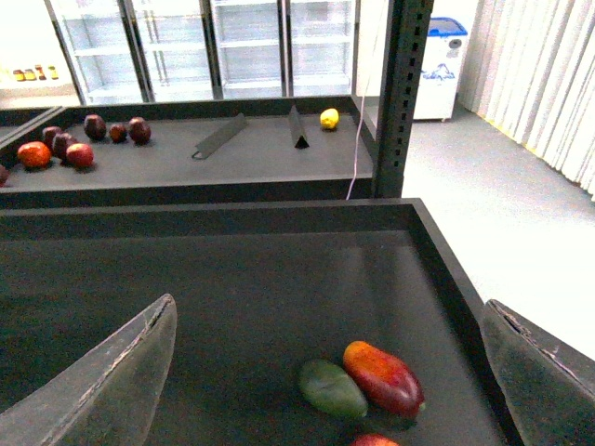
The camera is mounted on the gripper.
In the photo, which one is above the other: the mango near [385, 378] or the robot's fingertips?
In the photo, the robot's fingertips are above the mango near [385, 378].
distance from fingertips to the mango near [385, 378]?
I'd put it at 42.2 cm.
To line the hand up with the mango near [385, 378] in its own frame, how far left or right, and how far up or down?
Move 10.3 cm to the right and 33.4 cm down.
